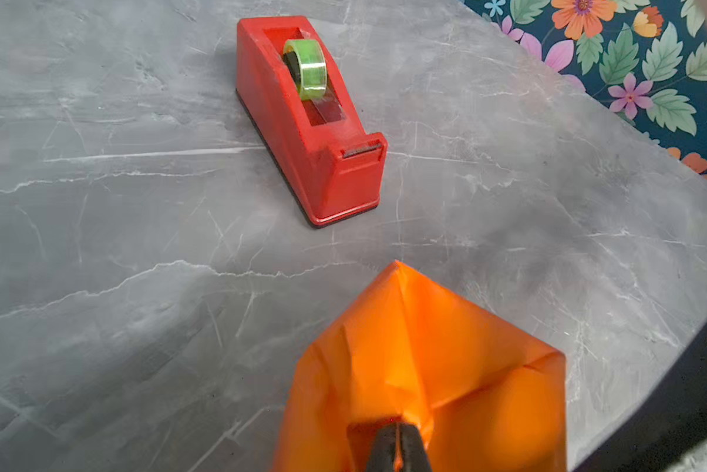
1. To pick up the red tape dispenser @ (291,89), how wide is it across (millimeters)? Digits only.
76
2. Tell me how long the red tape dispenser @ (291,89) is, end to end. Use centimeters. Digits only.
16.2
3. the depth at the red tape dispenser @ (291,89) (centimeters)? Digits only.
28.2
